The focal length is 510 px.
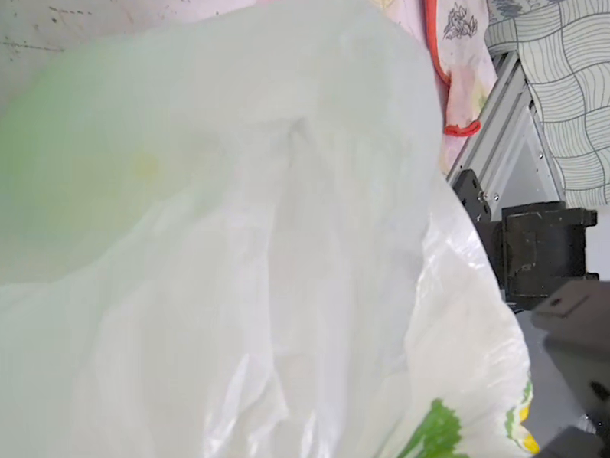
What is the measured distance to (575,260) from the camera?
0.390 metres

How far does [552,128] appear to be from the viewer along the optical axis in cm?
73.5

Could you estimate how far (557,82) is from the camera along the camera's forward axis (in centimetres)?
69.2

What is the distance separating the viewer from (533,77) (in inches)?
27.79

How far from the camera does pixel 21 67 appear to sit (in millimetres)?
271

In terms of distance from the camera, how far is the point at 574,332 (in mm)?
94

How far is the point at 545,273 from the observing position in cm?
39.9

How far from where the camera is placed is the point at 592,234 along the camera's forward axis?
1.264ft
